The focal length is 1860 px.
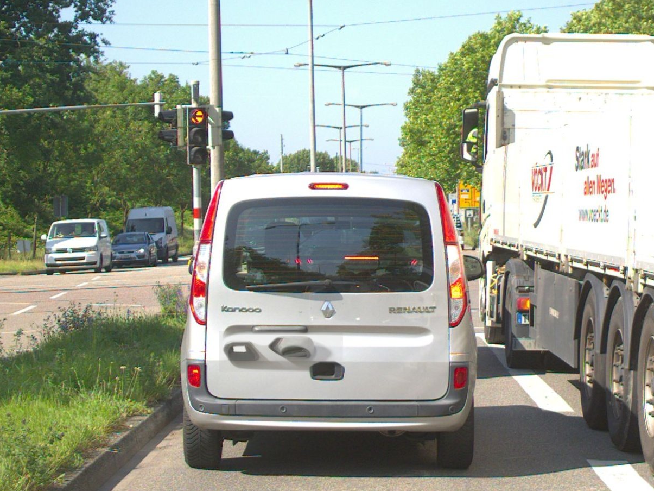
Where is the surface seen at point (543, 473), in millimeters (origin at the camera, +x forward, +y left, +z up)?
(11289, -1313, -1374)

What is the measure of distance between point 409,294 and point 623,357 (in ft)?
8.31

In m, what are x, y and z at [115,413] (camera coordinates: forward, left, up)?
(11.95, 1.35, -1.07)

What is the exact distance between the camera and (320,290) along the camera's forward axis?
1062 cm

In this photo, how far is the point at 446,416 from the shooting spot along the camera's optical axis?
10.7 meters

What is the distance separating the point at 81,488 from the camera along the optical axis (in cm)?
959

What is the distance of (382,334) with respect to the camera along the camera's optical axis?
1074cm

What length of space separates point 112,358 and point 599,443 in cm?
465

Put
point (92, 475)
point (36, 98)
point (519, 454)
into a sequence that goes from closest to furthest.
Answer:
point (92, 475), point (519, 454), point (36, 98)

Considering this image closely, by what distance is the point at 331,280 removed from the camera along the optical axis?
34.9 feet

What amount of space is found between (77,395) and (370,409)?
2.85m

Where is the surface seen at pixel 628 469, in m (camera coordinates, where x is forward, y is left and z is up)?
(11.39, -1.85, -1.37)

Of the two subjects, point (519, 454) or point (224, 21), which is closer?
point (519, 454)

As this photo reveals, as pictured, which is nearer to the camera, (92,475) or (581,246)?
(92,475)

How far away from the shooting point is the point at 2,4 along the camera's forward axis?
79.8 metres

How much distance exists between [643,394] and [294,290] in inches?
99.0

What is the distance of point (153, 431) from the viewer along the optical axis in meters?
12.3

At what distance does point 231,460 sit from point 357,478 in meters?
0.77

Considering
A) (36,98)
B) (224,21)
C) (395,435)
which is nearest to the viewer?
(395,435)

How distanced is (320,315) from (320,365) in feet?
0.94

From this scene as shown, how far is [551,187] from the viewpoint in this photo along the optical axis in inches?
660

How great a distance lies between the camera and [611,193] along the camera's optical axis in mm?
12825

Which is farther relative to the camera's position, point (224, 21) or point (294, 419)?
point (224, 21)
